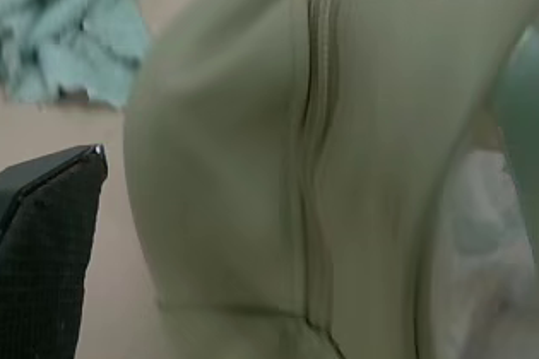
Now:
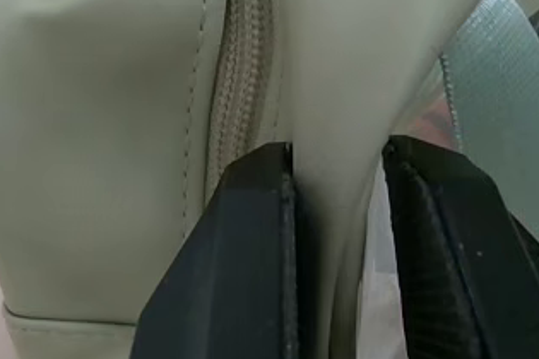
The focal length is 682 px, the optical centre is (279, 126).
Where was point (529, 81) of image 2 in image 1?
out of view
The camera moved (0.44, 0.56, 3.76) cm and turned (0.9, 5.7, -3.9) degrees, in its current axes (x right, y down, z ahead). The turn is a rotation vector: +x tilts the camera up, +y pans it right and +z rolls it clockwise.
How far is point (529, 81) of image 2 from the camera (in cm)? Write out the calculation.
Match in image 1: out of view, so can't triangulate
Depth ≈ 11.1 cm
